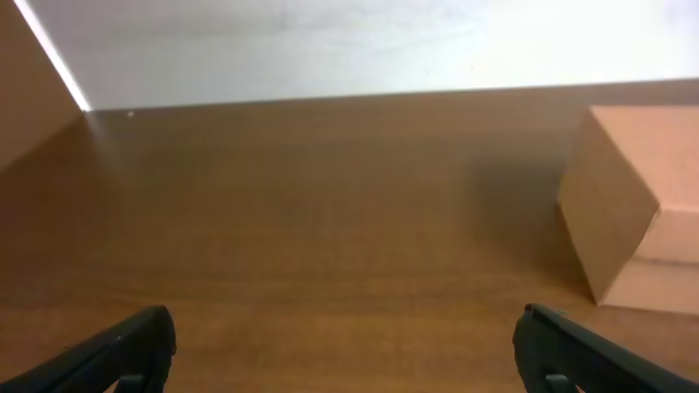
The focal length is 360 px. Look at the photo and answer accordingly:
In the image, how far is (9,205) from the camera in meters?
0.441

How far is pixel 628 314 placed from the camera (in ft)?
0.850

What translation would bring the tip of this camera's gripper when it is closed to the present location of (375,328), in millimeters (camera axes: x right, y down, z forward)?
(19, 65, 173)

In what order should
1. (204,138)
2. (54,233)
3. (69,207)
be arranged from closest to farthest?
(54,233)
(69,207)
(204,138)

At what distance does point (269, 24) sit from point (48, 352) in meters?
0.492

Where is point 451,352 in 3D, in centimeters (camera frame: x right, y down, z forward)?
(7.1, 10.9, 24.9)

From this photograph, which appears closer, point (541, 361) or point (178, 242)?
point (541, 361)

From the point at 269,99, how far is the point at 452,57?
32.0cm

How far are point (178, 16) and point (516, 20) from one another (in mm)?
518

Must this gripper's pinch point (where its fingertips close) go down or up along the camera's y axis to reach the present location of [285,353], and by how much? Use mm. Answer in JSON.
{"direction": "down", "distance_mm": 80}

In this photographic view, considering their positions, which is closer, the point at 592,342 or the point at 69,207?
the point at 592,342

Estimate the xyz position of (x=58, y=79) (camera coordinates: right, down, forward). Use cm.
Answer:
(-51.4, -20.8, 61.5)

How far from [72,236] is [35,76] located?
14.66 inches

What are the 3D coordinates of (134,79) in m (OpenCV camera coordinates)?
(-0.387, -0.212, 0.628)

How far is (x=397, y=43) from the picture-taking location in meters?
0.555

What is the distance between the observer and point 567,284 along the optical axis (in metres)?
0.283

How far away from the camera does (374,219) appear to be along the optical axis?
36.3cm

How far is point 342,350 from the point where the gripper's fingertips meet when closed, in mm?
179

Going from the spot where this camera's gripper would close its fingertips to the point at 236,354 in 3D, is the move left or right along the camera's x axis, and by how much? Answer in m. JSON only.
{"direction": "left", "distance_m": 0.084}

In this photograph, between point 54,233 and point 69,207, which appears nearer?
point 54,233

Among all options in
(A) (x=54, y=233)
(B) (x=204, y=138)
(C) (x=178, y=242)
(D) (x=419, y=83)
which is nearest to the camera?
(C) (x=178, y=242)

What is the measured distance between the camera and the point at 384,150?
466 mm

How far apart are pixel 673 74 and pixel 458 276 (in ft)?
1.810

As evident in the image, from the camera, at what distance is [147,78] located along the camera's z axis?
625 mm

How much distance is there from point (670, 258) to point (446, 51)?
435 mm

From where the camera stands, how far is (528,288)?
0.283 m

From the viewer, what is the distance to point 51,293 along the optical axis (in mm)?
323
